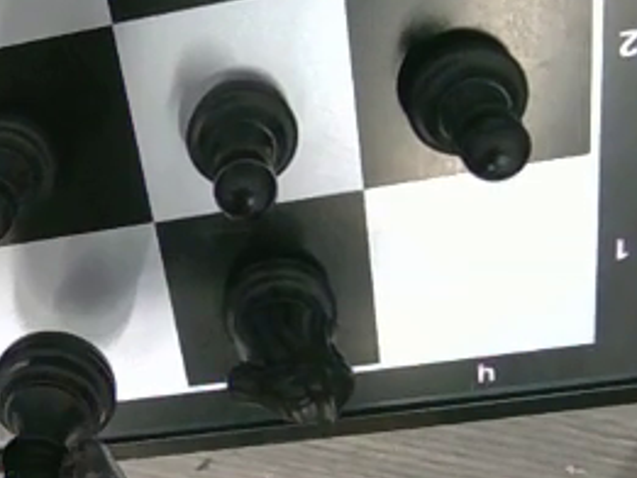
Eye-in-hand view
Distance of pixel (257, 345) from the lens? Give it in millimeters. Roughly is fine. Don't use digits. One hundred fifty-seven millimetres
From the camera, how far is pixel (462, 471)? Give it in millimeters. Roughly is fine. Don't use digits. Two hundred thirteen millimetres
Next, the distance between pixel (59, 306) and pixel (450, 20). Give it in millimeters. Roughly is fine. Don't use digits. Seventy-two millimetres
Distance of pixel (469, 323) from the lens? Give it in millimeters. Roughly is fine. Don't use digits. One hundred seventy-seven millimetres
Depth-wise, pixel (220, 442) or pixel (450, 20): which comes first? Pixel (450, 20)
